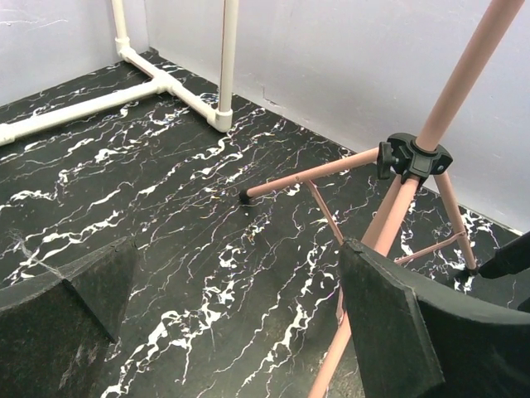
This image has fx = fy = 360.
Q1. How far is the black clamp located at (x=406, y=159) displaced sideways from the gripper fingers?
A: 149 mm left
B: 149 mm right
A1. B

Q2. please estimate depth for the black clamp located at (x=406, y=159)
A: 326 mm
B: 532 mm
A2. A

